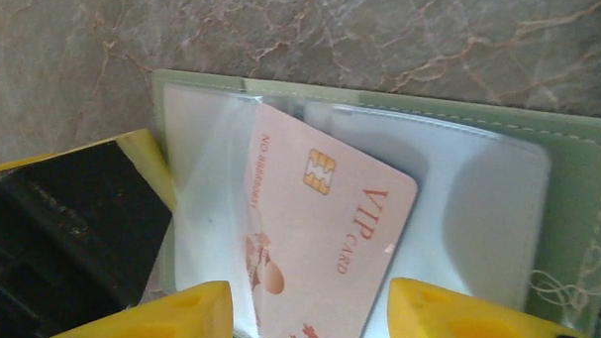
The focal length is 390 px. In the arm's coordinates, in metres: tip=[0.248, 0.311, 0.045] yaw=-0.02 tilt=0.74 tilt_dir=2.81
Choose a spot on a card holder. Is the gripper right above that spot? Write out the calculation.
Card holder: pixel (570, 164)
Spot straight below the gripper: (369, 253)
Error right in the picture ≈ 0.044 m
Error up in the picture ≈ 0.035 m
Picture right, in the arm's axes = (cos(yaw), sin(yaw)) = (cos(-0.02), sin(-0.02)) = (1.000, -0.020)
Picture up, in the arm's axes = (-sin(yaw), cos(yaw)) = (0.020, 1.000)
Move = error right * picture right + error up * picture up = 0.044 * (1.000, -0.020) + 0.035 * (0.020, 1.000) = (0.045, 0.034) m
Target = tip + move = (0.248, 0.311) + (0.045, 0.034) = (0.293, 0.345) m
Length of the move = sqrt(0.045^2 + 0.034^2) = 0.056 m
Lined up (within 0.02 m)? 0.056 >= 0.02, so no
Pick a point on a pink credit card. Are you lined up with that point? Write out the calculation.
Pink credit card: pixel (333, 223)
Spot straight below the gripper: (369, 253)
Error right in the picture ≈ -0.014 m
Error up in the picture ≈ 0.006 m
Picture right, in the arm's axes = (cos(yaw), sin(yaw)) = (cos(-0.02), sin(-0.02)) = (1.000, -0.020)
Picture up, in the arm's axes = (-sin(yaw), cos(yaw)) = (0.020, 1.000)
Move = error right * picture right + error up * picture up = -0.014 * (1.000, -0.020) + 0.006 * (0.020, 1.000) = (-0.014, 0.006) m
Target = tip + move = (0.248, 0.311) + (-0.014, 0.006) = (0.234, 0.317) m
Length of the move = sqrt((-0.014)^2 + 0.006^2) = 0.015 m
Lined up (within 0.02 m)? 0.015 < 0.02, so yes
